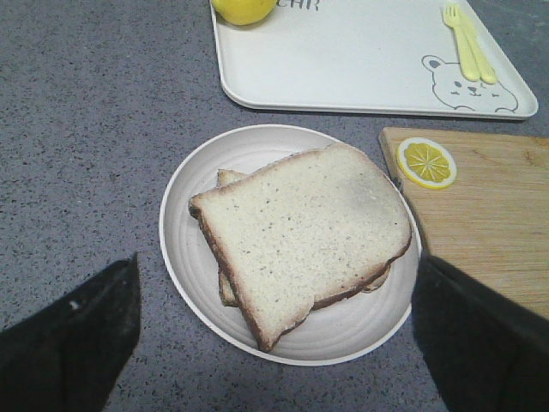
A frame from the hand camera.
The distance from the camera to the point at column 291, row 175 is 30.2 centimetres.
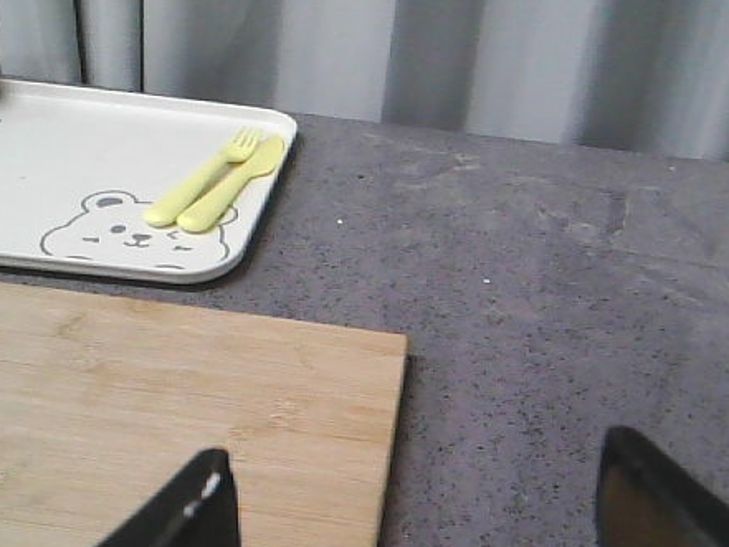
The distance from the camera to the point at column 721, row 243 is 58.9 centimetres.
